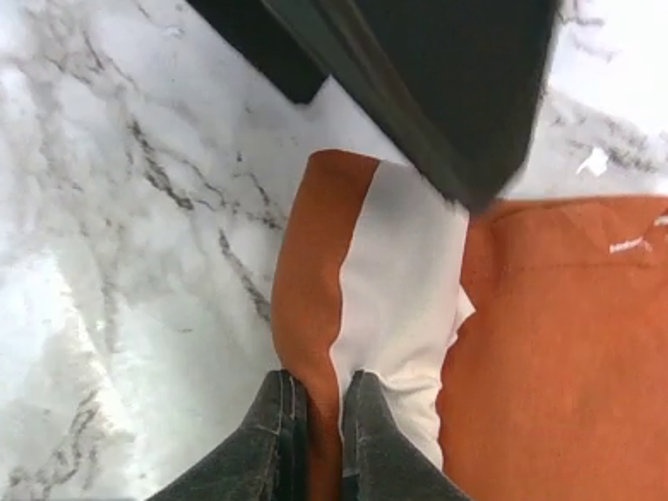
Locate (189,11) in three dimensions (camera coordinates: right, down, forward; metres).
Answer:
(-0.041, -0.068, 0.199)

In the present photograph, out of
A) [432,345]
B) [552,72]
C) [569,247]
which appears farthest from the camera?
[552,72]

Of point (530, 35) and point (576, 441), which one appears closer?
point (530, 35)

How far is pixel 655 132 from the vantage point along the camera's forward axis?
0.607 ft

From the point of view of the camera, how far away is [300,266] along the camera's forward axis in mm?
142

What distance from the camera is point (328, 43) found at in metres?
0.081

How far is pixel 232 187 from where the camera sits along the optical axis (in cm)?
18.1

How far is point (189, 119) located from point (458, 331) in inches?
3.67

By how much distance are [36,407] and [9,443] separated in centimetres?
1.0

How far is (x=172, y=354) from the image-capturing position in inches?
6.53

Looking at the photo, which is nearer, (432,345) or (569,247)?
(432,345)

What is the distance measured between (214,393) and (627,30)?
0.508ft

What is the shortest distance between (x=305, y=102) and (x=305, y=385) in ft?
0.231

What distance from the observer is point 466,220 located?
0.164 meters

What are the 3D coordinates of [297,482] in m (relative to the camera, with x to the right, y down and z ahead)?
(-0.006, 0.036, 0.103)

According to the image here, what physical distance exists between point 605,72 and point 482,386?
0.100 meters

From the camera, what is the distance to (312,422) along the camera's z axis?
12.6 centimetres

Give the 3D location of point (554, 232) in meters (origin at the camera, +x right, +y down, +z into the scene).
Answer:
(0.055, -0.004, 0.166)

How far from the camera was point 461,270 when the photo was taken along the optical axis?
0.161 m

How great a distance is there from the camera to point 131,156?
0.184 meters

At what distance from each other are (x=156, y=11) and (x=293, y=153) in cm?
6.0

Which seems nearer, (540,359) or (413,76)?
(413,76)

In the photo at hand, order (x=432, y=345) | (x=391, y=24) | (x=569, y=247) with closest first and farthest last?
1. (x=391, y=24)
2. (x=432, y=345)
3. (x=569, y=247)
